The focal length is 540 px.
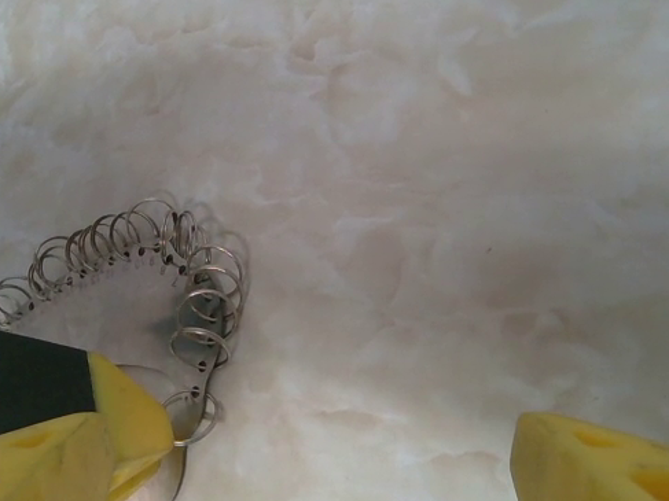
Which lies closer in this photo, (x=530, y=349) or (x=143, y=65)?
(x=530, y=349)

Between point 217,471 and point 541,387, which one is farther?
point 217,471

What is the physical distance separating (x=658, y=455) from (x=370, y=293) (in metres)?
0.11

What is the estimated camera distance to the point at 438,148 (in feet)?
0.60

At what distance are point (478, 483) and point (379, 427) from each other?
0.106 ft

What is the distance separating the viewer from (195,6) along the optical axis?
263mm

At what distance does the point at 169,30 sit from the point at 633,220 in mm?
229

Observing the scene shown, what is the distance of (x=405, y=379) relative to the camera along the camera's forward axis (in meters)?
0.17

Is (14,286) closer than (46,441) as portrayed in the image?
No

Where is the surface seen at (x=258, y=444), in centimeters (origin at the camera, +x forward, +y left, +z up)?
(18.7, 2.6, -6.7)

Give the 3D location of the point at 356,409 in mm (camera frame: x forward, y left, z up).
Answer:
(173, -7, -51)

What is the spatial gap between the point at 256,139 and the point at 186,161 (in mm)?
38

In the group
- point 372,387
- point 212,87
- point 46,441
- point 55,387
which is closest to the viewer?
point 46,441

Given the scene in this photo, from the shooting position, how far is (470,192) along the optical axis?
173mm

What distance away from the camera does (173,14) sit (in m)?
0.27

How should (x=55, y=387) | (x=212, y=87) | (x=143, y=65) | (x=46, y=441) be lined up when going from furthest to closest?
1. (x=143, y=65)
2. (x=212, y=87)
3. (x=55, y=387)
4. (x=46, y=441)

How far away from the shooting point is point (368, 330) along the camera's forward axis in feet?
0.58

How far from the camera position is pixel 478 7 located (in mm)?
187

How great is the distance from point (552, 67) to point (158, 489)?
0.20 metres

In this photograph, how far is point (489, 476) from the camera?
0.15 m

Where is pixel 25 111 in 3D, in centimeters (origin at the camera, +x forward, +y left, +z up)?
(31.9, 19.0, 8.5)

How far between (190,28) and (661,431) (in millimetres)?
250

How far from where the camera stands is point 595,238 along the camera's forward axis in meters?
0.15
